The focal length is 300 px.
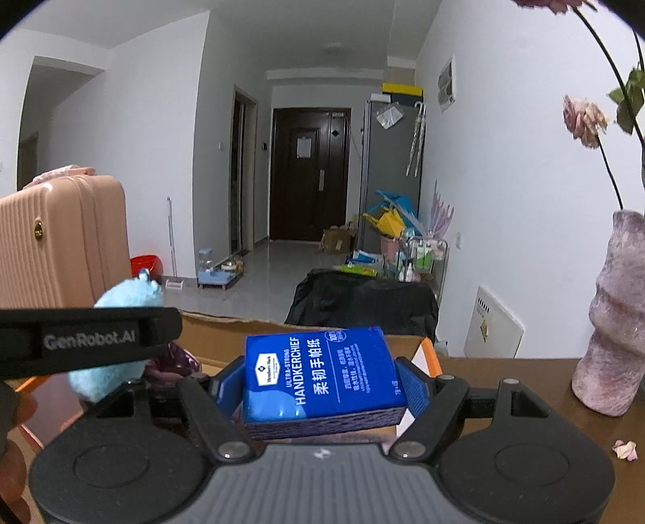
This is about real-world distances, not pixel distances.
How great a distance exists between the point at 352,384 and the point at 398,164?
2.787 m

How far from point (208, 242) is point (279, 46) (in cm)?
258.4

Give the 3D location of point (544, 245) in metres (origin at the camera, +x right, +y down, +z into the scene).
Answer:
(0.671, -0.139, 0.721)

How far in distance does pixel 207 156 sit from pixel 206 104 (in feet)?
1.712

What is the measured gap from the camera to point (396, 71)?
2709 millimetres

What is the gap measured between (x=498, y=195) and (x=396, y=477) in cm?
128.9

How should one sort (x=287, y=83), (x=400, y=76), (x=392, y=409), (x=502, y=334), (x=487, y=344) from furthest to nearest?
(x=287, y=83) > (x=400, y=76) > (x=487, y=344) > (x=502, y=334) > (x=392, y=409)

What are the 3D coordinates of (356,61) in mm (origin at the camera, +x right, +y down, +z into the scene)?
(453, -3092, 3166)

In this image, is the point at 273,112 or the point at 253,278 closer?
the point at 253,278

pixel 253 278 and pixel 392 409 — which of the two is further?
pixel 253 278

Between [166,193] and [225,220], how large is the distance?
86.4 centimetres

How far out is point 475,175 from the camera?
128.8cm

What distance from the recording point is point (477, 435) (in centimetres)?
5.6

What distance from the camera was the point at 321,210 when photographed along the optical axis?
14.799 ft

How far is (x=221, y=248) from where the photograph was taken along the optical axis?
315.0 centimetres

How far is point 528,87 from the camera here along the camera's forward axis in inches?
26.40

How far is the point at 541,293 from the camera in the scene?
735 mm

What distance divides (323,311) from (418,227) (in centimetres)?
126.6

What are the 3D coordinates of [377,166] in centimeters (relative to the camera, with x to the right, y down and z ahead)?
(49.7, -114.5, 256.3)

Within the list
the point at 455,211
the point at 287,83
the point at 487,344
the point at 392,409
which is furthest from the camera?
the point at 287,83

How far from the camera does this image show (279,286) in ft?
9.186

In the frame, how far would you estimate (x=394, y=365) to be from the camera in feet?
0.421

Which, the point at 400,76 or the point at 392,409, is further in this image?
the point at 400,76
